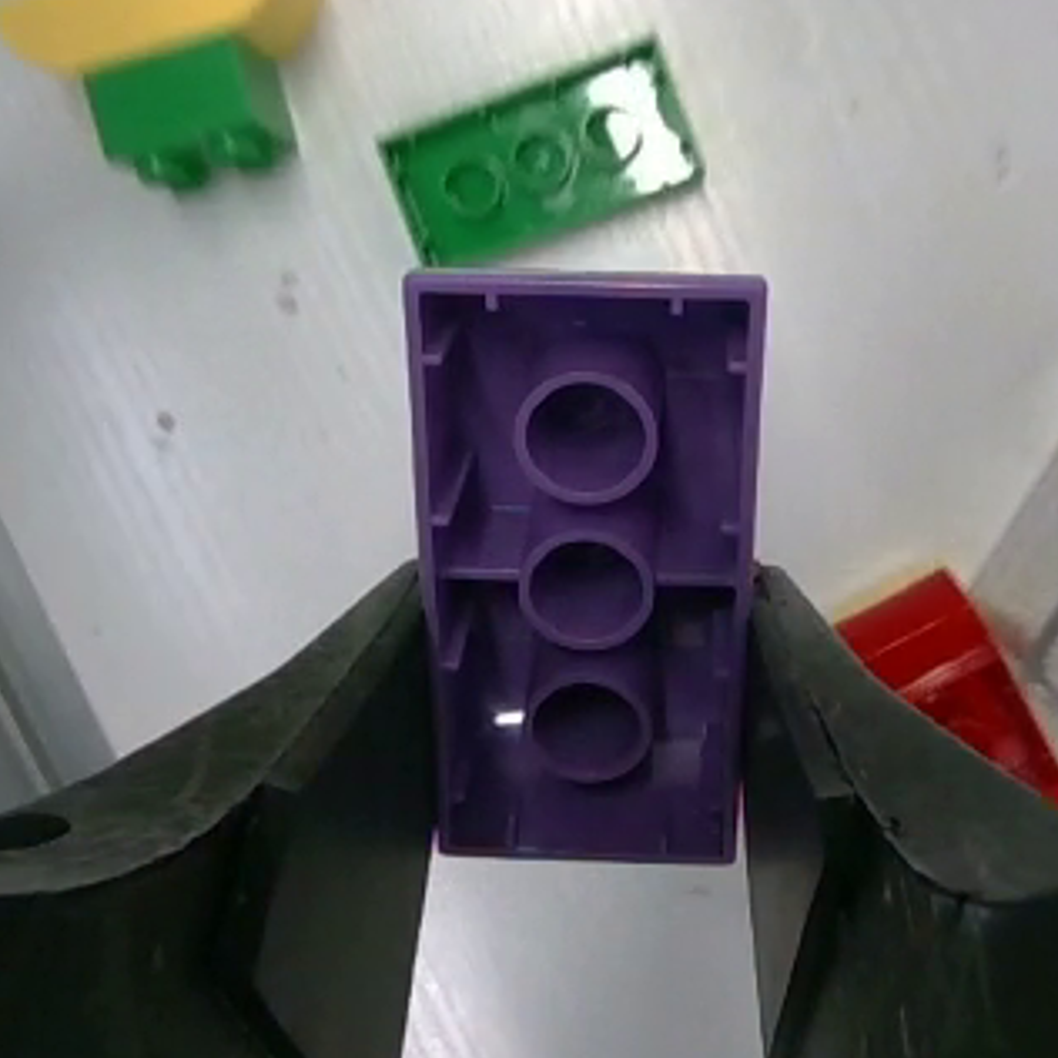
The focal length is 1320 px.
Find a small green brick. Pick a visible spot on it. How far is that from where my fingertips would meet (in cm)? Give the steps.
Where the fingertips would meet: at (590, 595), depth ≈ 14.9 cm
Small green brick: at (587, 142), depth ≈ 28.3 cm
Ahead = object depth − fingertip depth = 28.3 − 14.9 = 13.4 cm
Right of the fingertips ≈ -0.6 cm
Down from the fingertips ≈ -8.0 cm
Straight-line distance = √(ahead² + right² + down²) = √(13.4² + (-0.6)² + (-8.0)²) = 15.6 cm
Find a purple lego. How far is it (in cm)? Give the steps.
Position in the image: (587, 403)
Edge pixels: (424, 562), (752, 569)
Size in pixels = √((752 − 424)² + (569 − 562)²) = 328 px
Real size ≈ 3.2 cm
Distance from the camera = focal length × real size / size in pixels = 1320 × 3.2 / 328 = 12.9 cm
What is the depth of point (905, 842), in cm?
7.3
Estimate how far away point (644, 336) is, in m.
0.130
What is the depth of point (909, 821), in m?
0.078
